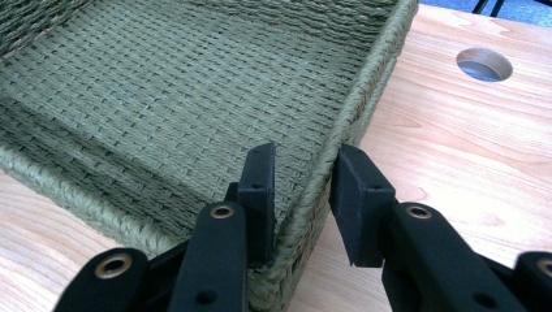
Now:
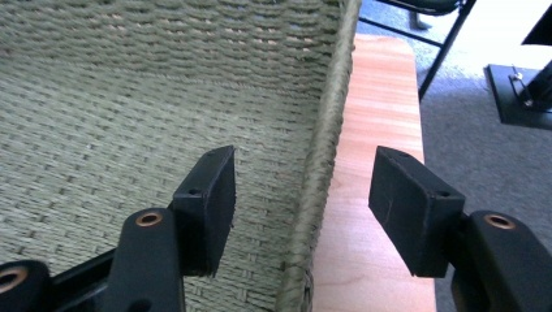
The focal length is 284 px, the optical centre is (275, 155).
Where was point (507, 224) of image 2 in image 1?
on the gripper
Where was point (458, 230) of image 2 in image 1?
on the gripper
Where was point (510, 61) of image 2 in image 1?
out of view
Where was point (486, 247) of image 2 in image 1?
on the gripper
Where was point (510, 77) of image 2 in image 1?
out of view
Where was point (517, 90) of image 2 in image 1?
out of view
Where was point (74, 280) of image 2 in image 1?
on the gripper
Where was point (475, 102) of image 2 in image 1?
out of view
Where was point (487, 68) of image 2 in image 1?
out of view
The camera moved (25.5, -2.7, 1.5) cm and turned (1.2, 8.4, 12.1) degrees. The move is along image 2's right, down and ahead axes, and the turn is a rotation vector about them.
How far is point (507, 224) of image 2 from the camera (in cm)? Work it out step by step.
Match in image 1: it moves with the camera, so can't triangulate
Estimated depth ≈ 6.6 cm
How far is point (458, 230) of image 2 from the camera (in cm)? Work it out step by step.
Match in image 1: it moves with the camera, so can't triangulate
Estimated depth ≈ 7.1 cm
